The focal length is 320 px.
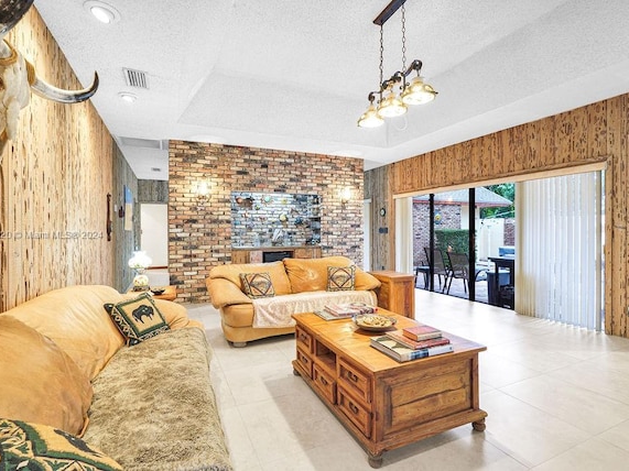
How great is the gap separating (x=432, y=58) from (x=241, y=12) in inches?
90.3

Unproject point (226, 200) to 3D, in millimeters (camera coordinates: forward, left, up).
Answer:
(5790, 1599, 628)

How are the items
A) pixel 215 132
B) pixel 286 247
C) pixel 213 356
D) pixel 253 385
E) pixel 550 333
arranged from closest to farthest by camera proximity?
pixel 253 385 → pixel 213 356 → pixel 550 333 → pixel 215 132 → pixel 286 247

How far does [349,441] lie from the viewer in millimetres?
1879

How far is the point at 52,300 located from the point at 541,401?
3.30m

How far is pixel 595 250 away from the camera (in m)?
3.92

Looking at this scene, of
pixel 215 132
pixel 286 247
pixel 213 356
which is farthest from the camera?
pixel 286 247

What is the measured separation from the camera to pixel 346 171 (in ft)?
22.5

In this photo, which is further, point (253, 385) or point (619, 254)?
point (619, 254)

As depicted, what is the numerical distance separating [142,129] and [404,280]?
4.30 m

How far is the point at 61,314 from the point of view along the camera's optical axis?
1.80m

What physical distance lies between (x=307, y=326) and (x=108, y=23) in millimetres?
2695

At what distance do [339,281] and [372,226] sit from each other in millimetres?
4091

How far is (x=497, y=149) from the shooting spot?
15.9ft

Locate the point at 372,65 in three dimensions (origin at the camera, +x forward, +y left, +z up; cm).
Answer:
(398, -72, 211)

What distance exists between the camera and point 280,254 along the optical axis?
6.31 m

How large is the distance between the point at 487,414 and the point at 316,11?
11.4 ft

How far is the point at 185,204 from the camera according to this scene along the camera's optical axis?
5.49 metres

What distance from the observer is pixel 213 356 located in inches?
125

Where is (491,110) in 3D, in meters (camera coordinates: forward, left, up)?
(3.90, -2.14, 1.51)

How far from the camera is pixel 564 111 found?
402 cm

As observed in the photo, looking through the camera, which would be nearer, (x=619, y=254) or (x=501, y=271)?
(x=619, y=254)

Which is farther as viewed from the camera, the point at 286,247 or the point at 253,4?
the point at 286,247
